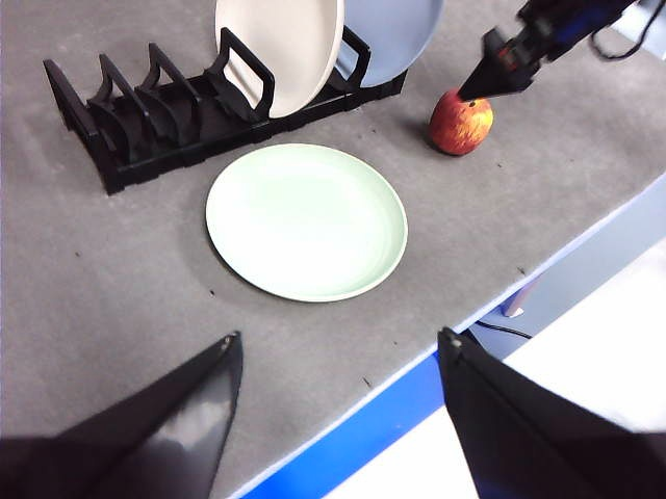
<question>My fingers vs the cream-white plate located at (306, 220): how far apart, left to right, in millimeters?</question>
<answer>Left by 36mm</answer>
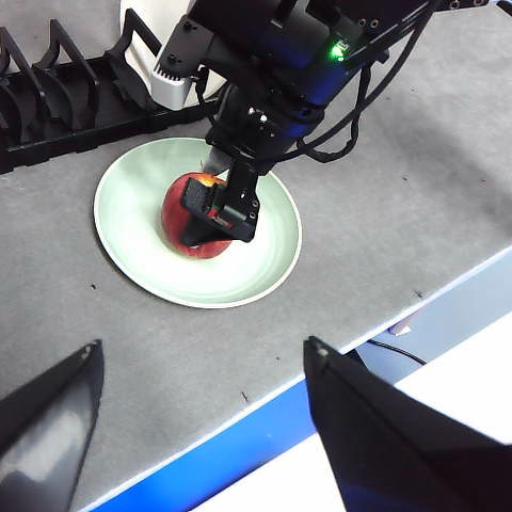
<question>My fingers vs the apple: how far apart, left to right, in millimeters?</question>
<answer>Left by 24mm</answer>
